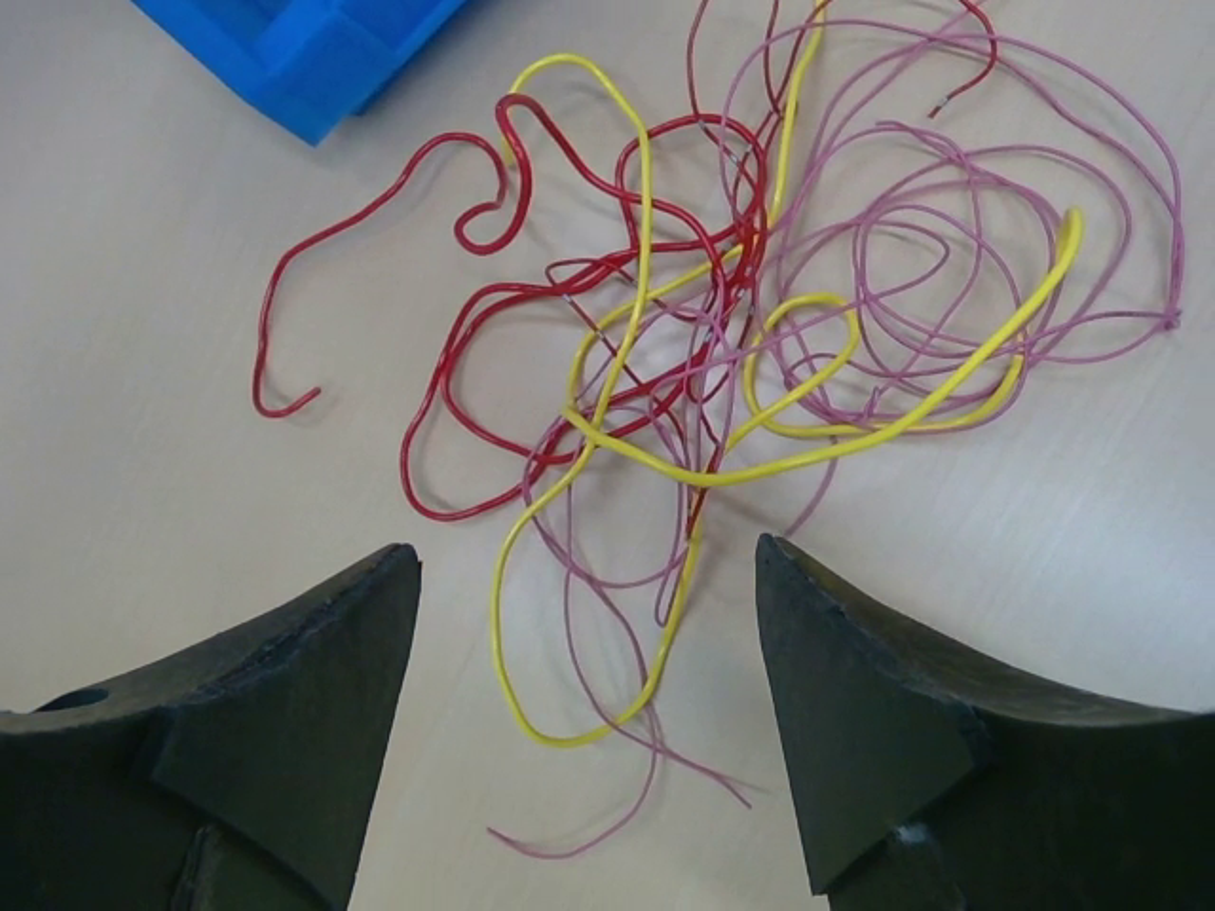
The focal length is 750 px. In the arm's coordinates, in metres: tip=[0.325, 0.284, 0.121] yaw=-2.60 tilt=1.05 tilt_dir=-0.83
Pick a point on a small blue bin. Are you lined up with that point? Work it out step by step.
Small blue bin: pixel (306, 61)
Where the gripper would land if lowered vertically: (692, 560)
Offset right in the image ≈ -0.103 m
Offset up in the image ≈ 0.154 m
Image right, in the arm's axes = (cos(yaw), sin(yaw)) = (cos(-2.60), sin(-2.60)) = (-0.857, -0.516)
Image up, in the arm's axes = (-sin(yaw), cos(yaw)) = (0.516, -0.857)
Move = offset right · image right + offset up · image up = -0.103 · (-0.857, -0.516) + 0.154 · (0.516, -0.857) = (0.168, -0.079) m
Goal = tip + move = (0.325, 0.284) + (0.168, -0.079) = (0.493, 0.205) m
Distance to move = √(0.168² + (-0.079)²) = 0.186 m
Lined up (within 0.02 m)? 0.186 ≥ 0.02, so no
